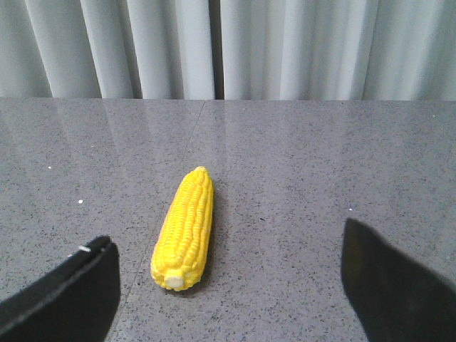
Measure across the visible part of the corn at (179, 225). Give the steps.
Physical size ≈ 4.6 cm
Endpoints: (164, 221), (209, 235)
Apparent size = √((209 − 164)² + (235 − 221)²) = 47 px
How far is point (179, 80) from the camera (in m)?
0.730
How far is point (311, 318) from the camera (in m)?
0.301
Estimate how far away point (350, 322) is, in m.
0.297
